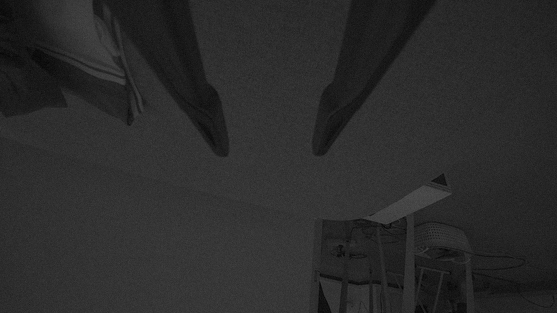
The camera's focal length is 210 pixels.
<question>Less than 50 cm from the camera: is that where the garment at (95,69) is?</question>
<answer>Yes.</answer>
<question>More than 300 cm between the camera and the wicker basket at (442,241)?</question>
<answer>No.</answer>
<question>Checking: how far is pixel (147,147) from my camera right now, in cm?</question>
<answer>Pixel (147,147) lies at roughly 35.1 cm from the camera.</answer>
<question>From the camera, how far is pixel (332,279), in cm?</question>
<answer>The estimated depth of pixel (332,279) from the camera is 263.5 cm.</answer>
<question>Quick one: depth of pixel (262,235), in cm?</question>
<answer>Pixel (262,235) is at a depth of 71.5 cm.</answer>
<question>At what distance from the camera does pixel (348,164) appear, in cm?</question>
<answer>Along the camera's viewing axis, pixel (348,164) is 31.8 cm out.</answer>
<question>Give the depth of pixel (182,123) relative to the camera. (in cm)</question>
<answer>The z-distance from the camera to pixel (182,123) is 29.0 cm.</answer>
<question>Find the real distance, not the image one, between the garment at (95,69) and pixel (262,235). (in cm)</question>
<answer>Between the garment at (95,69) and pixel (262,235), the distance is 61.6 cm.</answer>
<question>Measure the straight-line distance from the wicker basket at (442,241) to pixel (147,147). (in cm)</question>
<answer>Measured in 3D, the distance from the wicker basket at (442,241) to pixel (147,147) is 140.0 cm.</answer>
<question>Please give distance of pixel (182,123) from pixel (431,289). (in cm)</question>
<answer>In the real scene, pixel (182,123) and pixel (431,289) are separated by 278.3 cm, point to point.</answer>
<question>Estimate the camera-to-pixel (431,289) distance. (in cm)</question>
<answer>Along the camera's viewing axis, pixel (431,289) is 207.2 cm out.</answer>
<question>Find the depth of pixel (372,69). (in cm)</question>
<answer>Pixel (372,69) has a depth from the camera of 6.6 cm.</answer>
